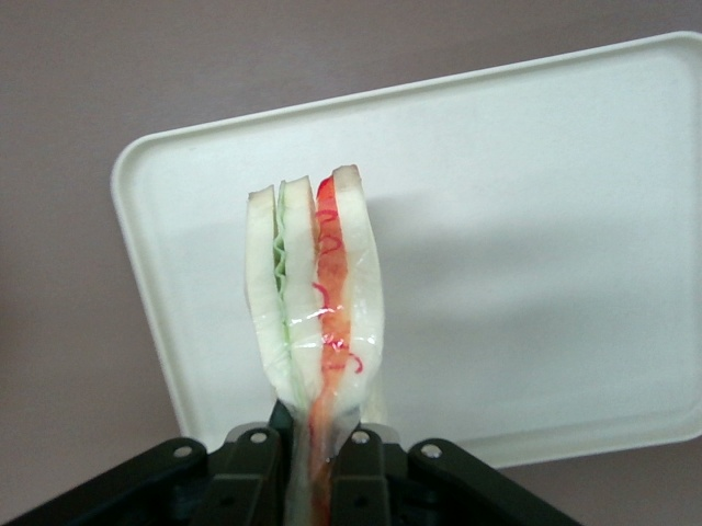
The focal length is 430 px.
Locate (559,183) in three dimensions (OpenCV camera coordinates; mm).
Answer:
(131, -54, 270)

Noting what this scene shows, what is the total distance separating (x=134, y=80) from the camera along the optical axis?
26.5 cm

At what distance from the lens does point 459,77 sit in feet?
0.842

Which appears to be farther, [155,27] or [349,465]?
[155,27]

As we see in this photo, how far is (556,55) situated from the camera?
0.256 metres

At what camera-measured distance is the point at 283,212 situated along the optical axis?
0.161 meters

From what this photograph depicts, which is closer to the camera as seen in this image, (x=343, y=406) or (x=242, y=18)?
(x=343, y=406)

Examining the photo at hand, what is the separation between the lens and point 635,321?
28.7 centimetres

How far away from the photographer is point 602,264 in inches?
11.02

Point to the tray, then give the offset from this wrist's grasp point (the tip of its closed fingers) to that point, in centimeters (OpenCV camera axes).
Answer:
(525, 252), offset (12.5, -6.3, 11.6)

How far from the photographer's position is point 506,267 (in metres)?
0.281

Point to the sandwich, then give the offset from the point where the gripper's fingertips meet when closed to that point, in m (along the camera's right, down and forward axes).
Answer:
(316, 287), offset (-0.001, -0.046, -0.017)

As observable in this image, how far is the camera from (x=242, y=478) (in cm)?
9.5

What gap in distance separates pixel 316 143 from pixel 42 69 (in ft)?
0.582

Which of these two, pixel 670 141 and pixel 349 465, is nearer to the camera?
pixel 349 465

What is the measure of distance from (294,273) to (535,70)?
20.9cm

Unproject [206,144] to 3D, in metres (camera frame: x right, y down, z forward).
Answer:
(-0.094, -0.079, 0.270)

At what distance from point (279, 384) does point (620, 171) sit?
25.2 centimetres

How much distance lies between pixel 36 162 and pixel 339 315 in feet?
0.847
